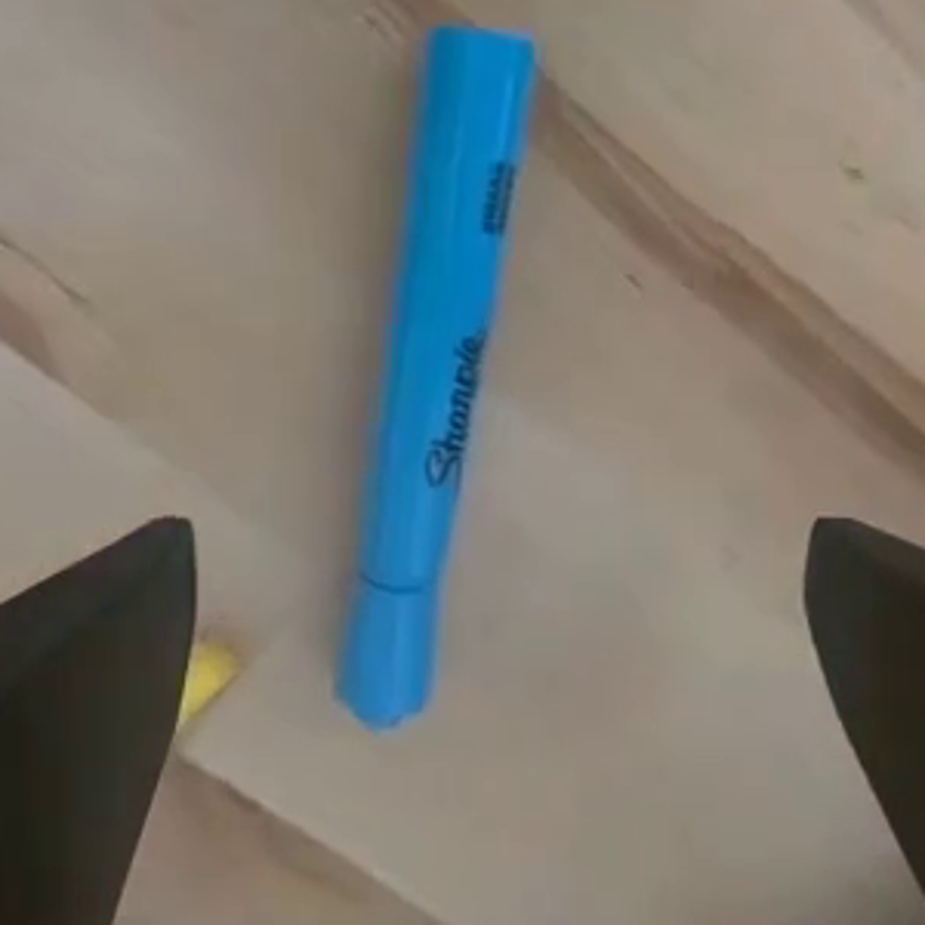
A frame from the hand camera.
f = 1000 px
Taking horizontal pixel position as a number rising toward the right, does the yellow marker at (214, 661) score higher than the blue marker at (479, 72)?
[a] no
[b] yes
[a] no
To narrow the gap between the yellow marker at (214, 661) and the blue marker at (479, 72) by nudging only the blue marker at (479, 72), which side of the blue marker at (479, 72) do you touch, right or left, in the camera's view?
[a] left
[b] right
[b] right
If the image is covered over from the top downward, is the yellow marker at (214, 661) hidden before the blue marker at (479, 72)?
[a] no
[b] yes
[a] no
